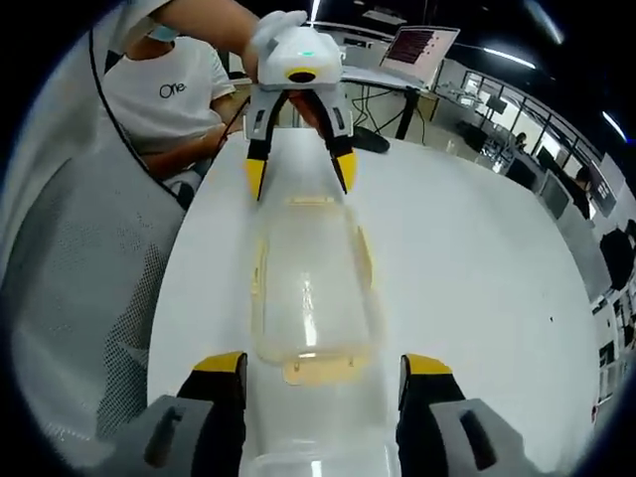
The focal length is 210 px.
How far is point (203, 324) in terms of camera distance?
0.160 metres

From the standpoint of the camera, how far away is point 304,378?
0.466 ft

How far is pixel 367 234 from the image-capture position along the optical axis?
0.793 feet

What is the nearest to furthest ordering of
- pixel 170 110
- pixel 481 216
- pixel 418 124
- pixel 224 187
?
pixel 224 187
pixel 481 216
pixel 170 110
pixel 418 124

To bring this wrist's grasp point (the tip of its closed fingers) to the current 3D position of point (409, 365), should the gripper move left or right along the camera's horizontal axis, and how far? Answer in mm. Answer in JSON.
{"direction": "right", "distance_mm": 35}

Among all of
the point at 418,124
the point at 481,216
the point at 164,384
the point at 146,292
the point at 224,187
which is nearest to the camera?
the point at 164,384

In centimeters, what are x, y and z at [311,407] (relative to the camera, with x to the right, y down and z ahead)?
(-0.6, 12.2, 13.2)

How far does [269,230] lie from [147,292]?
0.536 feet

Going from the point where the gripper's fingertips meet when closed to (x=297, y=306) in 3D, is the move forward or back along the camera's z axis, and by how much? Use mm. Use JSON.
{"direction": "forward", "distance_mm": 54}

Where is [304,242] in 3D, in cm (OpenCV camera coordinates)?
(-1.5, -1.0, 22.3)

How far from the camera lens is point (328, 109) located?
0.185 metres

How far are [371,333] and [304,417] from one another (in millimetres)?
94

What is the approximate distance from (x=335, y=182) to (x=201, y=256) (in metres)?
0.208

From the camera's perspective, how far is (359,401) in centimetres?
13.7

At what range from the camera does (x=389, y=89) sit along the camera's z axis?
384mm

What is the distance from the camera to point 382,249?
0.755ft

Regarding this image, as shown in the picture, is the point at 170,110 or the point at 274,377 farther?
the point at 170,110

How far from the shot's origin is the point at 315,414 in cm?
12.8

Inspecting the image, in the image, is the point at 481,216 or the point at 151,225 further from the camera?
the point at 481,216

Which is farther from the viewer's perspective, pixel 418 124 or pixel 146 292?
pixel 418 124

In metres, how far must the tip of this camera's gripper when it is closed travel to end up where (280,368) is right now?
0.060

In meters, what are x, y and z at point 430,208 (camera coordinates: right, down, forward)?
(0.175, -0.070, 0.290)

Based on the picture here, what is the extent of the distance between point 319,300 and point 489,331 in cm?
21.2

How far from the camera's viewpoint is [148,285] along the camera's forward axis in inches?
6.93

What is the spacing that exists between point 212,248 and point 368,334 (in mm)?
180

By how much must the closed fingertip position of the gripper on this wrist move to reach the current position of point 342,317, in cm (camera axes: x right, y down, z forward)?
(0.9, 0.3, 5.2)

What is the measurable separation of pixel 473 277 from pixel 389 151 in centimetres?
30.5
